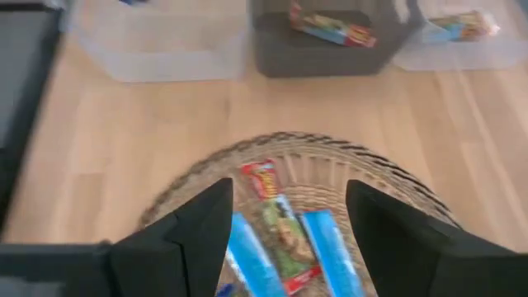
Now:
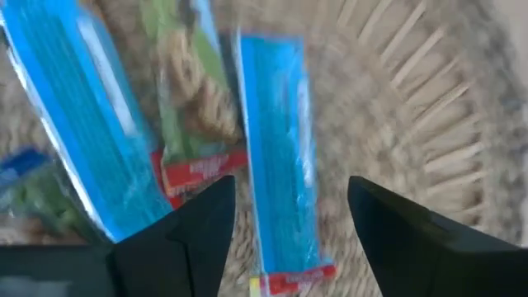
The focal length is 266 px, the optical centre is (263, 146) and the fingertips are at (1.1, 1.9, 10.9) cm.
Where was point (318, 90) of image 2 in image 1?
[342, 228]
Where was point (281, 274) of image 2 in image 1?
out of view
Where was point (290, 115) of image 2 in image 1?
[334, 242]
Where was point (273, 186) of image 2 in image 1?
[338, 278]
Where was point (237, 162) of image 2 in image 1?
[316, 273]
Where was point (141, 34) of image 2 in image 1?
[262, 222]
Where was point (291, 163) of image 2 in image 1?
[342, 265]
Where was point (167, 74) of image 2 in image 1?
[277, 236]
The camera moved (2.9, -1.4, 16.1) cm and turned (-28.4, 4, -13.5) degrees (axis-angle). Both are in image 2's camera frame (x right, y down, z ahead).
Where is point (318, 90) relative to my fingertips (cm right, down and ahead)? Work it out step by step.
Match in image 1: (342, 228)
Lens distortion: small, but the shift is too small to rely on once the turn is undone
Depth by eye: about 12.6 cm
Right of the camera = (x - centre x) * depth / focal length = (318 - 263) * 12.6 / 266 = 2.6 cm
Down from the camera = (y - centre y) * depth / focal length = (90 - 146) * 12.6 / 266 = -2.7 cm
Offset = (right, down, depth) - fingertips = (2.6, -2.7, 12.6) - (1.1, 1.9, 10.9) = (1.5, -4.6, 1.7) cm
Between the fingers? no
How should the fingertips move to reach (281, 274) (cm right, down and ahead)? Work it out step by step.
Match in image 1: out of view, so can't triangulate
Depth by eye: about 12.1 cm
Right of the camera = (x - centre x) * depth / focal length = (281 - 263) * 12.1 / 266 = 0.8 cm
Down from the camera = (y - centre y) * depth / focal length = (274 - 146) * 12.1 / 266 = 5.8 cm
Offset = (right, down, depth) - fingertips = (0.8, 5.8, 12.1) - (1.1, 1.9, 10.9) = (-0.3, 3.9, 1.2) cm
Between the fingers? no
